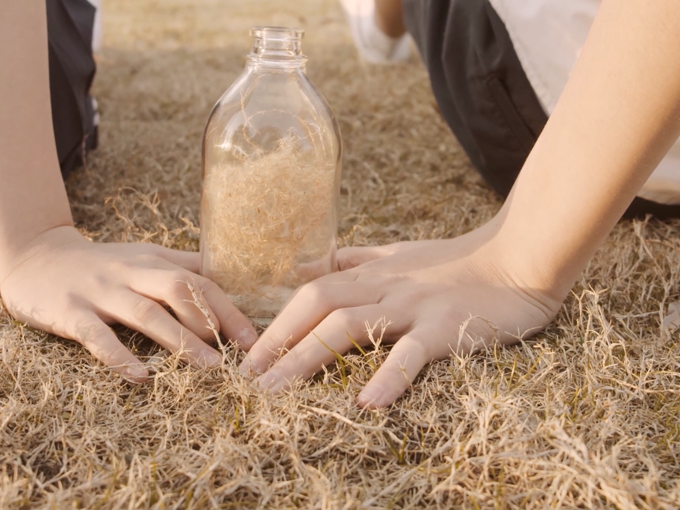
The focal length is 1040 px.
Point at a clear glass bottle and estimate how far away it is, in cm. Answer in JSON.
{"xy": [268, 181], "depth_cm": 58.4}
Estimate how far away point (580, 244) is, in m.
0.565
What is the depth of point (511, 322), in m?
0.575
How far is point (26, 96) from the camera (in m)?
0.623
